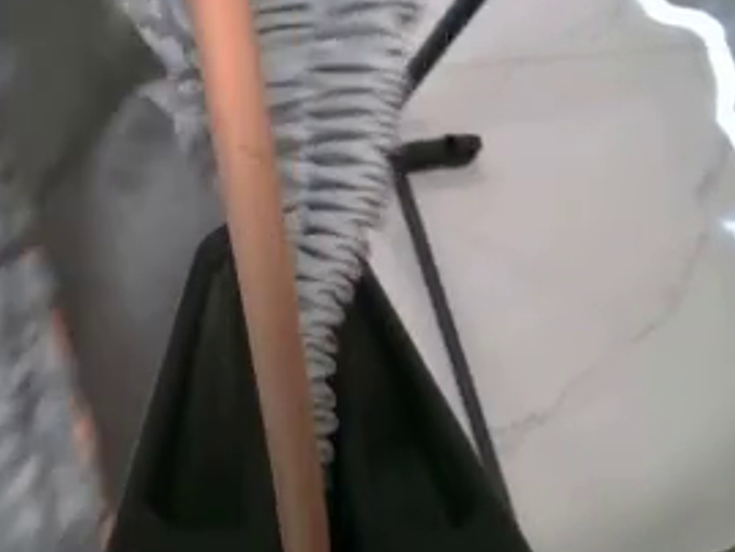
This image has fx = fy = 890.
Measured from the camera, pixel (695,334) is 1.36 metres away.
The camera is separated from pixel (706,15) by 1.54 metres.
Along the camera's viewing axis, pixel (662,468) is 1.27 metres out.
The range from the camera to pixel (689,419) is 1.31 metres.
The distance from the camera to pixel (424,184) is 1.28 metres.
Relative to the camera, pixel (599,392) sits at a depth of 1.27 metres.
